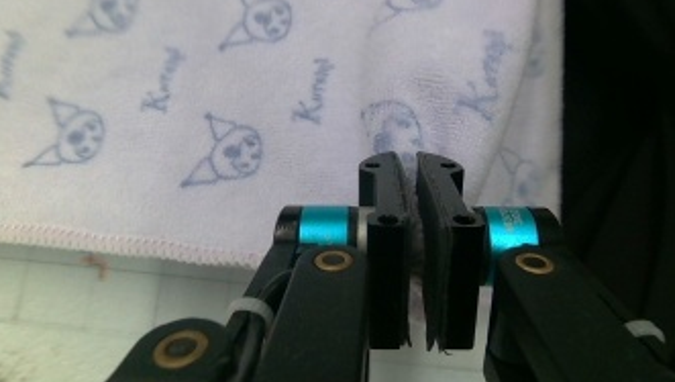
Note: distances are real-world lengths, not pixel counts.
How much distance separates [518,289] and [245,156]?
0.109 metres

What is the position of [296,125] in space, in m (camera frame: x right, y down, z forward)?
(-0.014, -0.023, 0.155)

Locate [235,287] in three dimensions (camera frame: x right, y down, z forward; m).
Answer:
(-0.033, 0.031, 0.146)

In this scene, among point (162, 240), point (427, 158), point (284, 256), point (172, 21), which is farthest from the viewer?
point (172, 21)

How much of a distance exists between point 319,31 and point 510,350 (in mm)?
128

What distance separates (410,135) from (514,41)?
48 mm

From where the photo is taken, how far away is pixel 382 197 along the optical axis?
91 mm

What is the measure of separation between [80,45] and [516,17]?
15.7cm

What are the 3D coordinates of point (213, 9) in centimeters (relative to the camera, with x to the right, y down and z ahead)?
(-4.6, -6.8, 16.5)

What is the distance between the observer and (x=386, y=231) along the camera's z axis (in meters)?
0.081

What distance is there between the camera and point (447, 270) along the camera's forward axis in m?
0.081

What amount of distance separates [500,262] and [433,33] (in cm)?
10.0

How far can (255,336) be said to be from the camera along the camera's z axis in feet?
0.212

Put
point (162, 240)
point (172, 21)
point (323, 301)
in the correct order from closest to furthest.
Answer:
point (323, 301), point (162, 240), point (172, 21)

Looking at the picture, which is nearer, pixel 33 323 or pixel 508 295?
pixel 508 295

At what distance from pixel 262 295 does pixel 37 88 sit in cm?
14.1

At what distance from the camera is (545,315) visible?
6.0 cm

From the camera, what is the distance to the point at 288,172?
0.151m

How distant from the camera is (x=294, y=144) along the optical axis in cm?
15.3

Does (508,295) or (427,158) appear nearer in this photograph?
(508,295)

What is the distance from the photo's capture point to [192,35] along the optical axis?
0.165 metres

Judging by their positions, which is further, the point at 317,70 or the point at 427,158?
the point at 317,70

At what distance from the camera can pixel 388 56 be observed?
148mm
